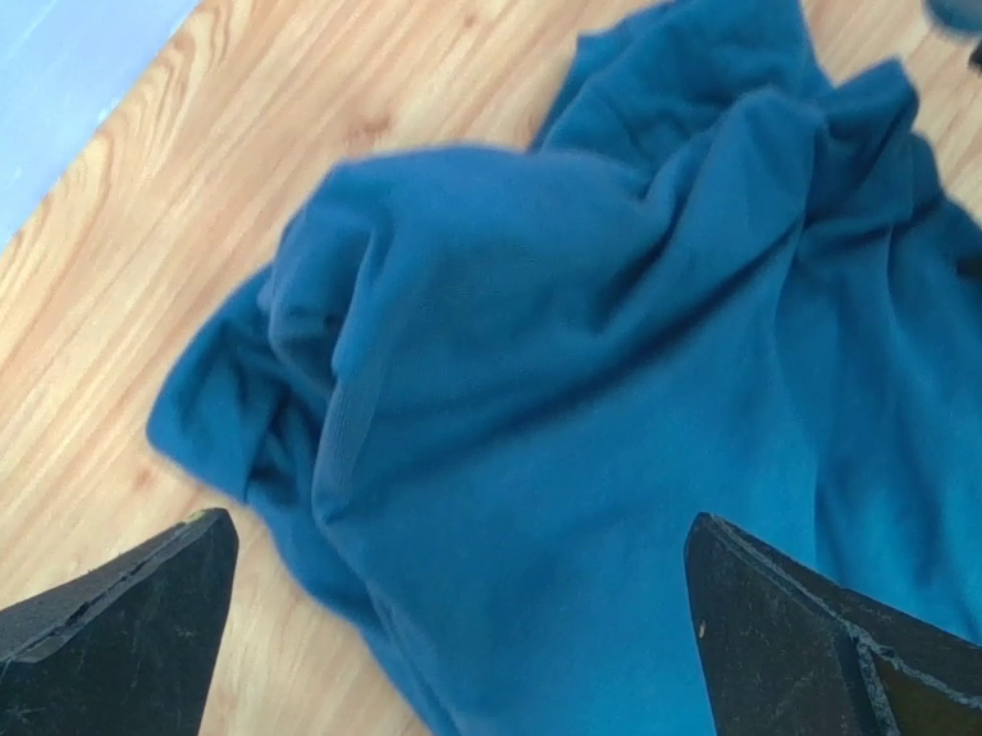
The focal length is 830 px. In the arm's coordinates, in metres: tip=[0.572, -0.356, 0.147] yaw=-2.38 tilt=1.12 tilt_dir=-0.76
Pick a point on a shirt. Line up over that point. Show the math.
Shirt: at (633, 408)
Where the gripper would land: (484, 574)
Offset right in the picture ≈ 0.041 m
Offset up in the picture ≈ 0.044 m
Picture right, in the arm's axes = (cos(yaw), sin(yaw)) = (cos(-2.38), sin(-2.38)) = (-0.724, -0.690)
Picture up, in the arm's axes = (-sin(yaw), cos(yaw)) = (0.690, -0.724)
Move = offset right × picture right + offset up × picture up = 0.041 × (-0.724, -0.690) + 0.044 × (0.690, -0.724) = (0.001, -0.060) m
Goal = tip + move = (0.572, -0.356) + (0.001, -0.060) = (0.573, -0.416) m
Length of the move = √(0.001² + (-0.060)²) = 0.060 m
Lined up before moving (within 0.02 m)? 0.060 ≥ 0.02, so no
